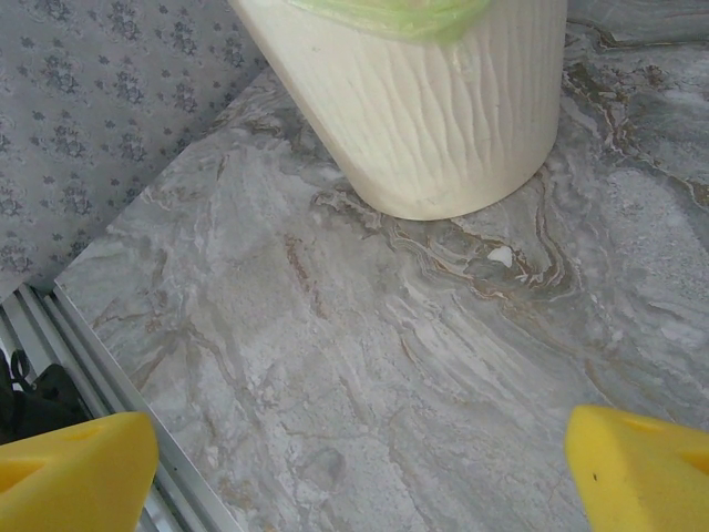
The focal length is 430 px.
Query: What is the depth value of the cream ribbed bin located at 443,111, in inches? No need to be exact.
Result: ~11 inches
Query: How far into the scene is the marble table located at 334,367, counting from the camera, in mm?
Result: ~363 millimeters
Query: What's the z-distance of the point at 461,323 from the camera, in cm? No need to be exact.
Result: ~34 centimeters
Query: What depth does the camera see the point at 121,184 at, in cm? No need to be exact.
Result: ~68 centimeters
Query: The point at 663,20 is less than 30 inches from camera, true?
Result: yes
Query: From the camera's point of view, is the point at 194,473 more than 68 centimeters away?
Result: no
